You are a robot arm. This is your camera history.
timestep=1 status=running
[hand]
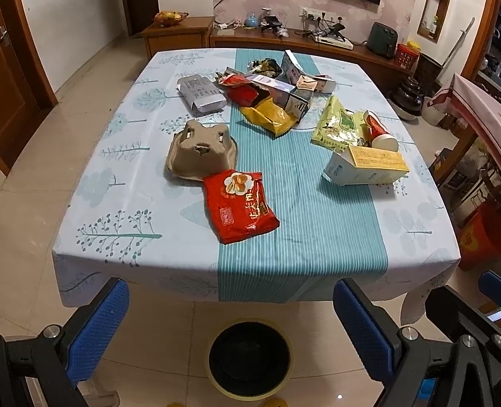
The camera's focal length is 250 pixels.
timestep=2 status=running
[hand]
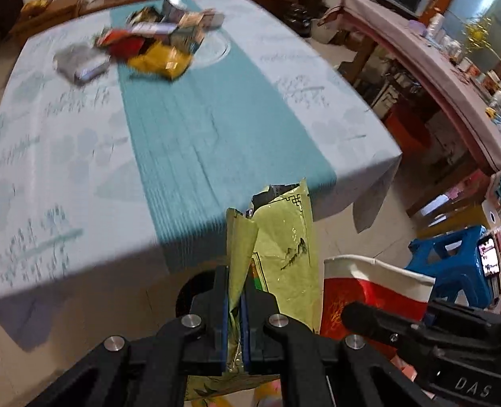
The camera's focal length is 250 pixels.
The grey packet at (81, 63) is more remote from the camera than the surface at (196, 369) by 8.8 inches.
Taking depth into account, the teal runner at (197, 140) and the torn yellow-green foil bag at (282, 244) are 7.7 inches apart.
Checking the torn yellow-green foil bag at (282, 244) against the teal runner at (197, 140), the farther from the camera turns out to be the teal runner.
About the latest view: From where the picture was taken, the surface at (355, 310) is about 5.2 inches away.
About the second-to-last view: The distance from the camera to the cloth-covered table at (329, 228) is 12.7 inches.
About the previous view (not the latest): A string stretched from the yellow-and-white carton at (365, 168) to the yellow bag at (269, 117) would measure 7.4 inches.
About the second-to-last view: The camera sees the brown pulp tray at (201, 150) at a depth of 12.8 inches.
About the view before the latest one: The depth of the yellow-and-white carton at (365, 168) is 12.8 inches.
